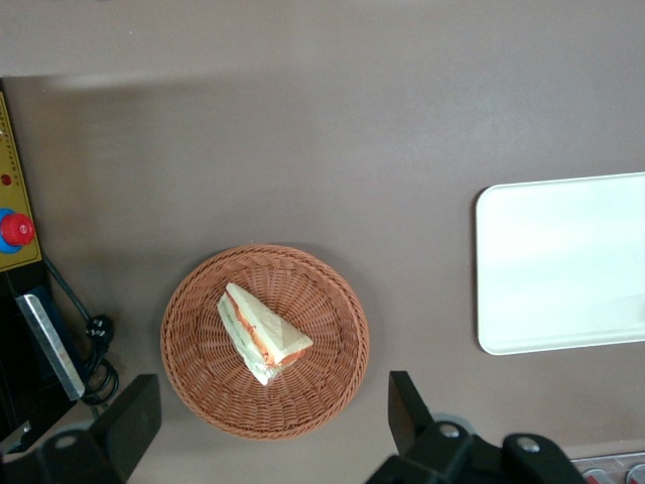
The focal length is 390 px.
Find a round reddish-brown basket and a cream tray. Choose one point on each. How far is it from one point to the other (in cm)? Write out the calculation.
Round reddish-brown basket: pixel (323, 303), depth ≈ 58.6 cm
Cream tray: pixel (554, 262), depth ≈ 59.4 cm
Offset in the image plane ≈ 35.9 cm
Depth offset = 59.4 - 58.6 = 0.8 cm
Straight-line distance = sqrt(offset in the image plane^2 + depth offset^2) = sqrt(35.9^2 + 0.8^2) = 35.9 cm
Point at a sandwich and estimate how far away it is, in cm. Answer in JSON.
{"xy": [265, 335], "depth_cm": 49.7}
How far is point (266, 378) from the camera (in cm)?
47.7
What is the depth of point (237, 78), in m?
0.543
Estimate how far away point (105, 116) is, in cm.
54.7
